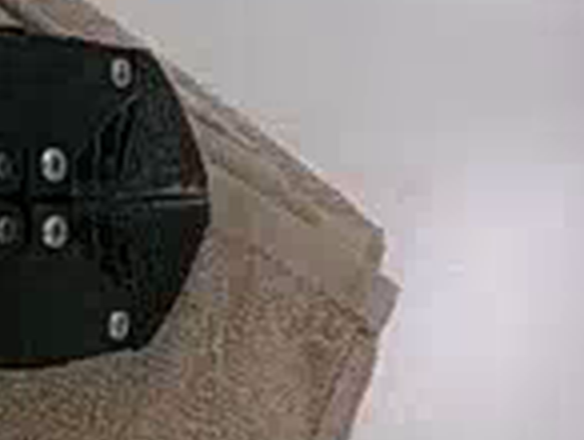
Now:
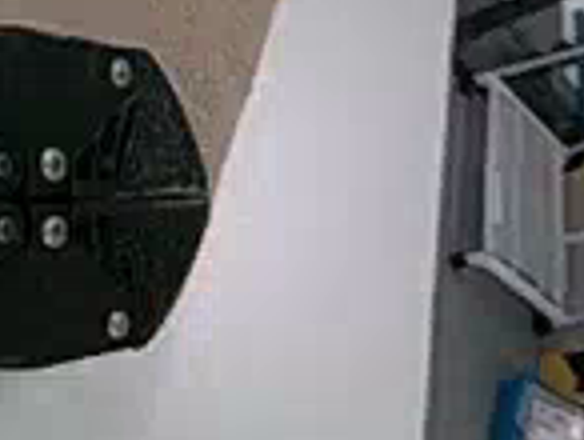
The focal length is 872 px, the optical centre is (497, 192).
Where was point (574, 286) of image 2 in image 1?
out of view
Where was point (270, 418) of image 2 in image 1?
out of view
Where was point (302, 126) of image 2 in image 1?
[562, 396]
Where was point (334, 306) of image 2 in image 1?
out of view
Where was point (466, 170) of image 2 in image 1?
out of view
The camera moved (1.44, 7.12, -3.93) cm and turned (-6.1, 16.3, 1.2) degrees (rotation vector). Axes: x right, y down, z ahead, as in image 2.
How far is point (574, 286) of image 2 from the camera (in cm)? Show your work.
Same point in image 1: out of view, so can't triangulate
Depth by eye ≈ 225.6 cm
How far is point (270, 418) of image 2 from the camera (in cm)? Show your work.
Same point in image 1: out of view, so can't triangulate
Depth by eye ≈ 31.2 cm
